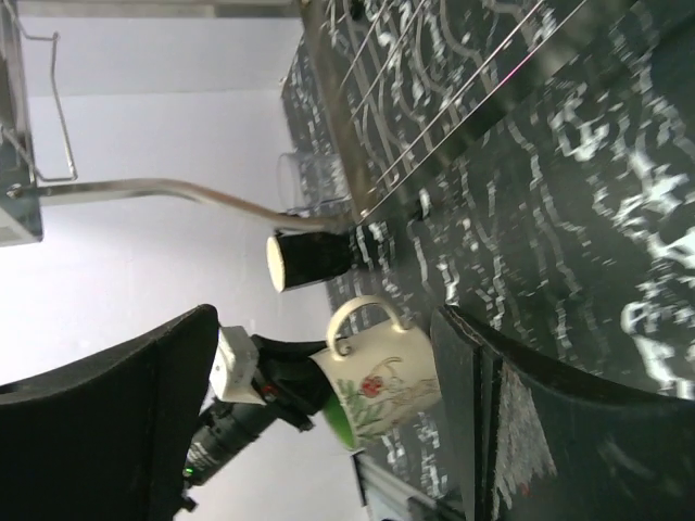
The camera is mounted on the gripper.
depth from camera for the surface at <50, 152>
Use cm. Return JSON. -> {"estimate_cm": 71.0}
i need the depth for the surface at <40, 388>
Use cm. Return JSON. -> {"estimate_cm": 7.3}
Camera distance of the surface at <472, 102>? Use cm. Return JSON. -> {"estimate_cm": 35.2}
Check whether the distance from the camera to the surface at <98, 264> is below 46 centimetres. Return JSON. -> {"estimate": false}
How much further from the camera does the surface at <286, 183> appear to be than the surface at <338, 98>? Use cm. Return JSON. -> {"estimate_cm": 13.0}
